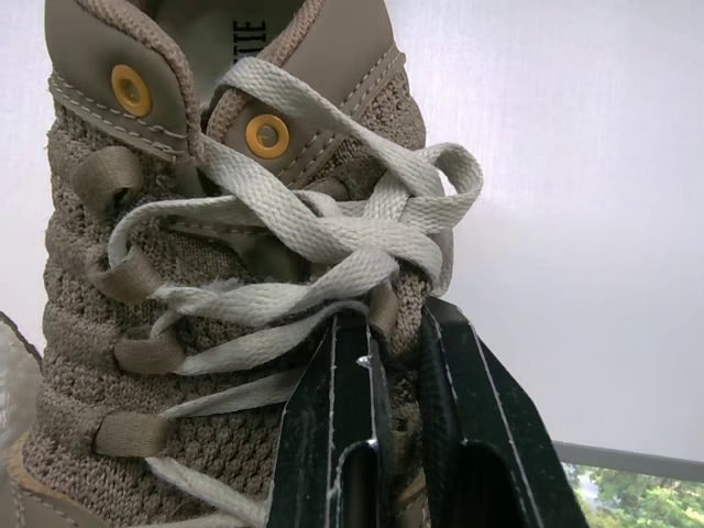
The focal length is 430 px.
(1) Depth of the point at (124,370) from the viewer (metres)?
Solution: 0.091
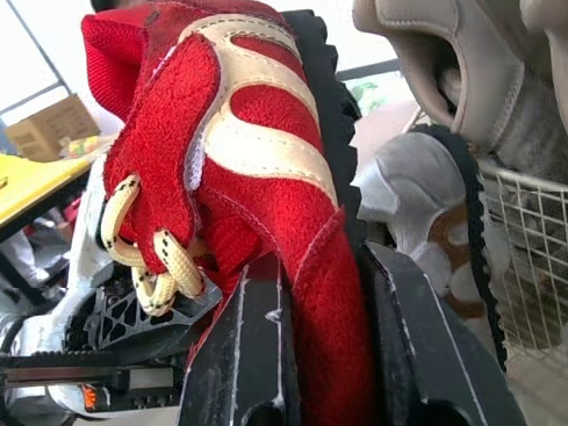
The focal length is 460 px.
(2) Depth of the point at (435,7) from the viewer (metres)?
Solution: 0.200
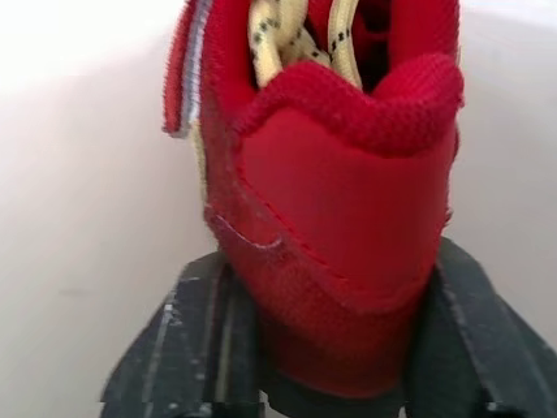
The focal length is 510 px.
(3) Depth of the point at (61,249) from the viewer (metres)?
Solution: 0.109
